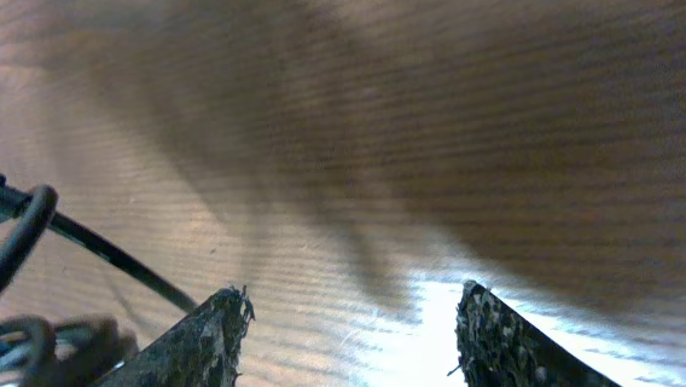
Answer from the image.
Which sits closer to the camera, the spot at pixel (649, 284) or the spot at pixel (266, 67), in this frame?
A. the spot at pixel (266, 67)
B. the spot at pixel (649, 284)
B.
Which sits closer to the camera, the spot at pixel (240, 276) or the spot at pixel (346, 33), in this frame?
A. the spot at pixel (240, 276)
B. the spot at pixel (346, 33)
B.
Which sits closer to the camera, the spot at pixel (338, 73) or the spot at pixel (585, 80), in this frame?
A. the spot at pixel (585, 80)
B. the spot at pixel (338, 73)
A.
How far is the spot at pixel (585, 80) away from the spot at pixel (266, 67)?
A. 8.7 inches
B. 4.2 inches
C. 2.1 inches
B.
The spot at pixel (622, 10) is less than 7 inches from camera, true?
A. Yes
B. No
A.
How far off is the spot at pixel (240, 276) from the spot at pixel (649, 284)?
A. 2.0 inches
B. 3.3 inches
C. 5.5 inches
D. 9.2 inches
C.
